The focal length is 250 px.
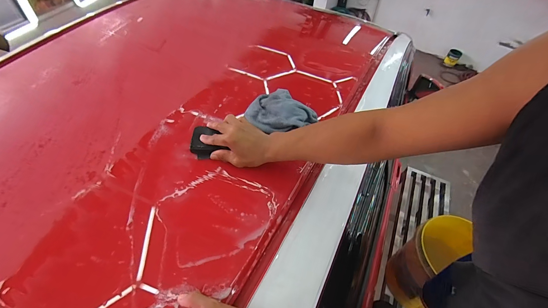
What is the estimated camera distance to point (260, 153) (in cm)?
49.1

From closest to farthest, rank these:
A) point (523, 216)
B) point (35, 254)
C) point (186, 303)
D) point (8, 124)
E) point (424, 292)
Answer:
1. point (523, 216)
2. point (186, 303)
3. point (35, 254)
4. point (8, 124)
5. point (424, 292)

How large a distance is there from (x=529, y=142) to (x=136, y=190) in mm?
551

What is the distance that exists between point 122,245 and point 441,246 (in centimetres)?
115.2

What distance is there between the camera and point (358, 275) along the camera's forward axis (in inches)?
43.95

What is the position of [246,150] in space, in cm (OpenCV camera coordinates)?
(-5.3, -0.7, 49.4)

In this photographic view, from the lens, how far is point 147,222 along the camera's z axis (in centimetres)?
45.1

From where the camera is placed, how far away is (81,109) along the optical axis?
597mm

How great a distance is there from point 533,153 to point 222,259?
0.418 m

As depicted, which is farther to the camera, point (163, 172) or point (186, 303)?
point (163, 172)

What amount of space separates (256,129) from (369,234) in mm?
899

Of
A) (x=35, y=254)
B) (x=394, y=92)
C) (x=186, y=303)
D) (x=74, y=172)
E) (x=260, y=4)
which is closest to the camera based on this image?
(x=186, y=303)

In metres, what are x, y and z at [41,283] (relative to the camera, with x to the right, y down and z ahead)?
(-0.362, 0.201, 0.396)

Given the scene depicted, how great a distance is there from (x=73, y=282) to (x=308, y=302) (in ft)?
1.226

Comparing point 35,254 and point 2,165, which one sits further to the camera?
point 2,165

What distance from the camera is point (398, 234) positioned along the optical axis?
1291 mm

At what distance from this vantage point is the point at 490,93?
0.824ft

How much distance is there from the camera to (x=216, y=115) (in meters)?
0.620

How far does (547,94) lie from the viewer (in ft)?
0.656

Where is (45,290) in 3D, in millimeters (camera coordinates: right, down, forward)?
(-350, 209, 391)

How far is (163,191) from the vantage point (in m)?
0.484

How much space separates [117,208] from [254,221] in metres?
0.250

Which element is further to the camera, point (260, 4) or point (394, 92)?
point (394, 92)
